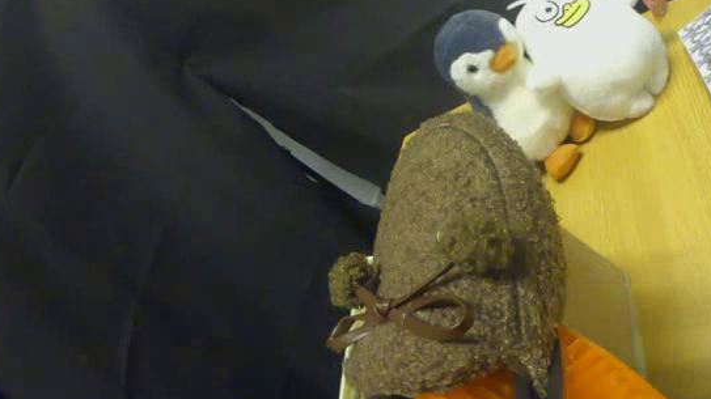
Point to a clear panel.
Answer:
(602, 291)

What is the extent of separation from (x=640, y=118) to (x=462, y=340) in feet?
1.478

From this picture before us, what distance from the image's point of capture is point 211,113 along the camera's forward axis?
100.0 centimetres

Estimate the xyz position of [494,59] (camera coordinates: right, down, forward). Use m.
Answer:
(0.137, -0.169, 0.410)

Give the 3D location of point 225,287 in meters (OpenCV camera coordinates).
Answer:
(-0.307, 0.219, 0.928)

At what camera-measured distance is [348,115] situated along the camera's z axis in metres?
1.003

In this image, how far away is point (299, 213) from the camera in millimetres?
1063

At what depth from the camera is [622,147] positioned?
16.48 inches

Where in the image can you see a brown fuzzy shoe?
(460, 253)

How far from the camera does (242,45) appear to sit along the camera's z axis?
91.0cm

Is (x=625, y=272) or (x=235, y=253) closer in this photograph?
(x=625, y=272)

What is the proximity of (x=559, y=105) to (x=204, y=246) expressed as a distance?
2.603 ft

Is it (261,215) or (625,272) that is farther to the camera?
(261,215)

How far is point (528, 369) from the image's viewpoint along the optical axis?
4.01 inches

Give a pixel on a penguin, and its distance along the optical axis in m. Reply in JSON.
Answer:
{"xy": [507, 83], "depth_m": 0.431}

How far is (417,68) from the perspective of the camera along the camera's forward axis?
84.5cm

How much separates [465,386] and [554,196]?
0.433 m

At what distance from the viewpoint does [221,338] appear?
2.899 ft

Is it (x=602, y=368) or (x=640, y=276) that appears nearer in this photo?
(x=602, y=368)

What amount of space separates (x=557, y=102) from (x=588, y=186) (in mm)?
120

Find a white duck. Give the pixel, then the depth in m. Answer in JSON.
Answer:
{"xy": [599, 45], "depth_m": 0.369}
